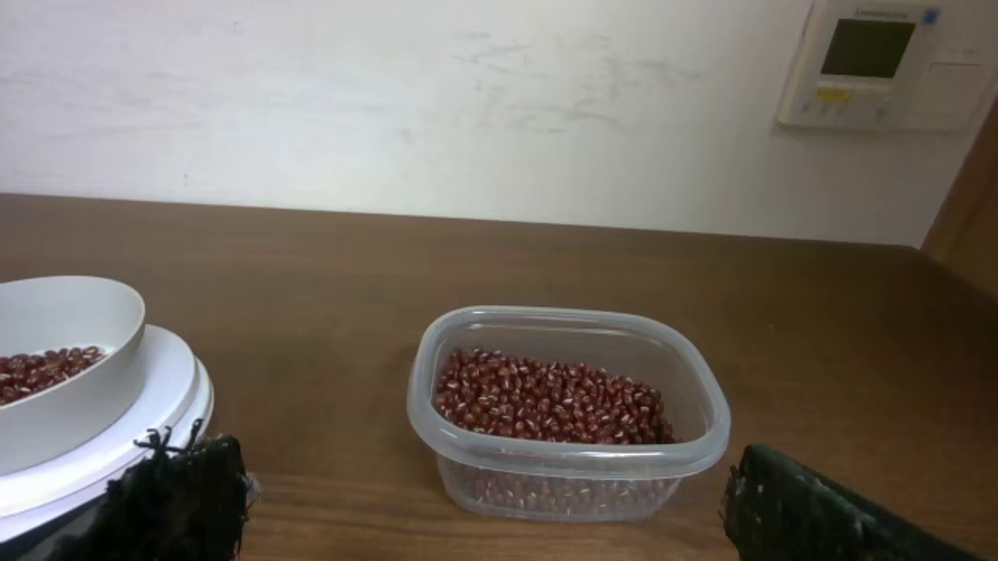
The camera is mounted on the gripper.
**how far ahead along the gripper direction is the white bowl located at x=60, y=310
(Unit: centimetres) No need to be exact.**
19 centimetres

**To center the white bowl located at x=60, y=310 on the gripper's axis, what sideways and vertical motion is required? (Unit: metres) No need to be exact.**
left by 0.26 metres, down by 0.07 metres

